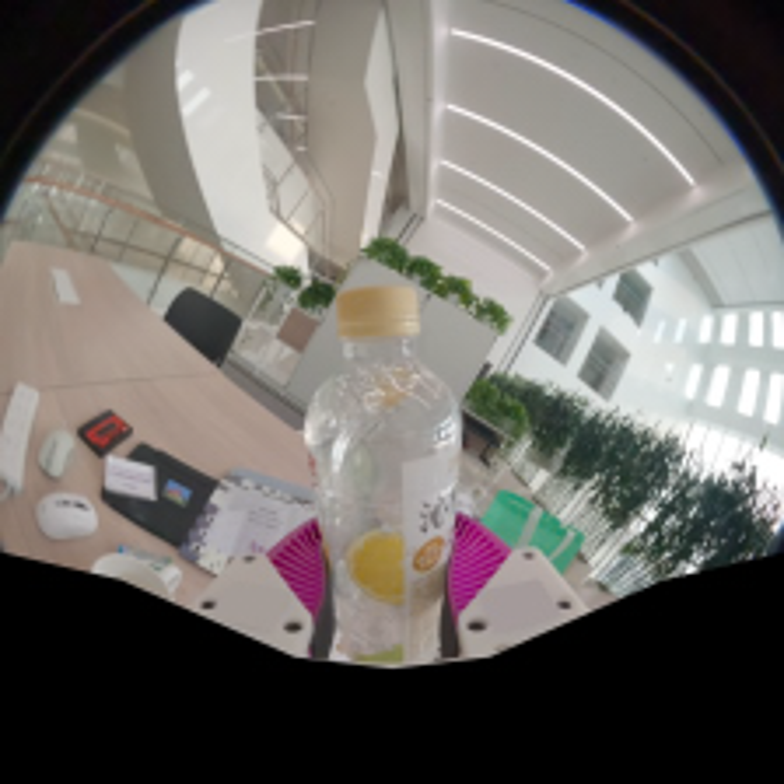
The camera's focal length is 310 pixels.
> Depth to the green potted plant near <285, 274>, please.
about 120.1 inches
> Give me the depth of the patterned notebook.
about 17.6 inches
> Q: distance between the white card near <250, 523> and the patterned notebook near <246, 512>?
about 1.0 inches
